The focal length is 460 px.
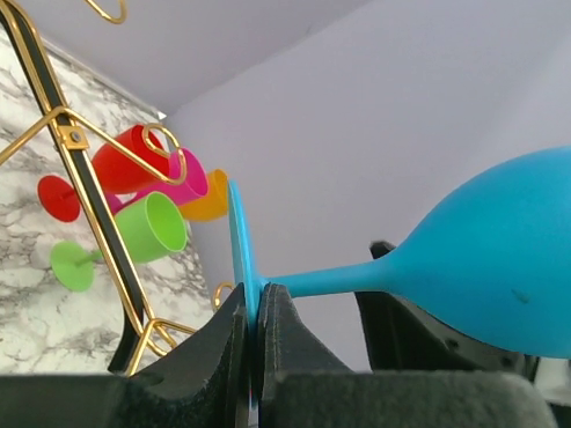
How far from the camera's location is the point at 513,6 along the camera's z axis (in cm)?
85.9

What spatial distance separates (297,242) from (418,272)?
783 millimetres

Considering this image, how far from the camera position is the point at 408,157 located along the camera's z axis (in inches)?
34.74

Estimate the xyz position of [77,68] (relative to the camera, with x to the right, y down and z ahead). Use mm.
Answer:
(-386, -269, 847)

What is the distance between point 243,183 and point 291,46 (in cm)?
32.4

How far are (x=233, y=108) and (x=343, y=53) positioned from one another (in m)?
0.274

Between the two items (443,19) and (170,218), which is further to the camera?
(443,19)

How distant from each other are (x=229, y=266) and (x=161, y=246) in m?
0.430

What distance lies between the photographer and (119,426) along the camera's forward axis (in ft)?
0.104

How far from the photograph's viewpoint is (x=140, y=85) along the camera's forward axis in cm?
99.7

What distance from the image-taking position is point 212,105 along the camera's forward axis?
1085mm

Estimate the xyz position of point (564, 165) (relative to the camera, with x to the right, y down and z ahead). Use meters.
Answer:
(0.092, -0.016, 0.150)

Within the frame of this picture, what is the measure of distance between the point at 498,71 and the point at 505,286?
2.711ft

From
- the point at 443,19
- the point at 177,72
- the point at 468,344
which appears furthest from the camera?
the point at 177,72

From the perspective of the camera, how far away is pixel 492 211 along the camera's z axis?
0.487 ft

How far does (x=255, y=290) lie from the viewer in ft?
0.431

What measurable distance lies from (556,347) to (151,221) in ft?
1.766

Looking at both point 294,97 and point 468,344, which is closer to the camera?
point 468,344

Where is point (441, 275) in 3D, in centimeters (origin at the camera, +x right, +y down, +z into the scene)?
(5.2, 2.1, 15.2)

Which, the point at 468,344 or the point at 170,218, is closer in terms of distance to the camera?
the point at 468,344

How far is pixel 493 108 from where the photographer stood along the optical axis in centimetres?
83.8

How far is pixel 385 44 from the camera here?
3.105ft

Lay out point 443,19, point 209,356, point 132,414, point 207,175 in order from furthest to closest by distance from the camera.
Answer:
point 443,19, point 207,175, point 209,356, point 132,414
